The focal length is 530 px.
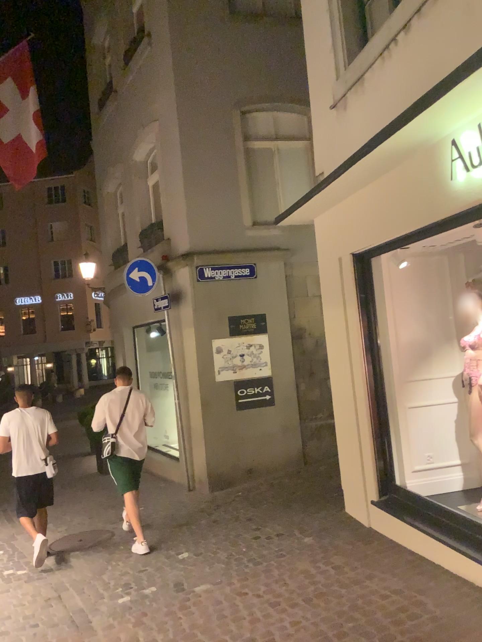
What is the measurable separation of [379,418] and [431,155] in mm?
2460

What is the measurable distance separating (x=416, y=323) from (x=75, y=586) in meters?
3.68

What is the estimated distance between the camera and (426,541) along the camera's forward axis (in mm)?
3977

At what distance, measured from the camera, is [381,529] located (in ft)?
15.0

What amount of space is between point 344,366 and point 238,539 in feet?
6.21

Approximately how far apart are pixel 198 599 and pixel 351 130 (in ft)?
13.0

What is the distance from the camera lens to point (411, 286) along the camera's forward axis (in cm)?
483

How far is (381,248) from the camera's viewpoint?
423 centimetres

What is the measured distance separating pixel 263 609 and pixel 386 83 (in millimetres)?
3903

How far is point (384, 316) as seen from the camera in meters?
4.89

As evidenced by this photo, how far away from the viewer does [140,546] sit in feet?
16.4

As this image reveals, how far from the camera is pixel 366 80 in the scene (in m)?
4.39

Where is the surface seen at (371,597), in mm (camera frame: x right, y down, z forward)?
(874, 1879, 3545)

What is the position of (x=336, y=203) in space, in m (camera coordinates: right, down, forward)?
(0.85, -0.98, 4.70)

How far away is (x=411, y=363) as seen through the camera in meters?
4.86

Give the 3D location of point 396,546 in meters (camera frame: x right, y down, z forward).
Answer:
(1.26, 1.87, 4.29)

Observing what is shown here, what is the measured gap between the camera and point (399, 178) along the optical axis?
3893 mm
